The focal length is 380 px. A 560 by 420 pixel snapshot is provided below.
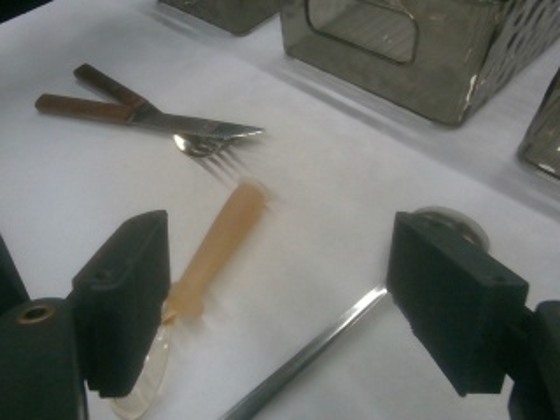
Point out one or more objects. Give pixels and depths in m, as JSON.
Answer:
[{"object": "translucent orange plastic spoon", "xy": [212, 263], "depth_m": 0.188}]

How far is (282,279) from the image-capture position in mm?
190

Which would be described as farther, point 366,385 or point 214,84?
point 214,84

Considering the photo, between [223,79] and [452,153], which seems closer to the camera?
[452,153]

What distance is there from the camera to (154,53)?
33.6 cm

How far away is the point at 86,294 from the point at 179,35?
342 mm

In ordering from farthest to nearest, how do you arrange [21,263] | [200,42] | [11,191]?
1. [200,42]
2. [11,191]
3. [21,263]

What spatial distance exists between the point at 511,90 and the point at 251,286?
0.207m

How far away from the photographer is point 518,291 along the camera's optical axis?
7.0cm

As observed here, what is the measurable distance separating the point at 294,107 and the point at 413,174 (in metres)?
0.095

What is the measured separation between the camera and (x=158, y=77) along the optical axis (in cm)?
31.1

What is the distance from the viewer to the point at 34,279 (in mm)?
203

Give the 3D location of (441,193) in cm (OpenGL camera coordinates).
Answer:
(8.6, 0.9, -21.2)

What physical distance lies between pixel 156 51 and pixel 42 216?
0.187 m

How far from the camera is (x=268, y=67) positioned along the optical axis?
30.1 centimetres

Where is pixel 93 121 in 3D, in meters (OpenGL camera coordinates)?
(-0.146, 0.069, -0.284)

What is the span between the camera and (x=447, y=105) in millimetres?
228

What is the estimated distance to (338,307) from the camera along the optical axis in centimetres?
17.9
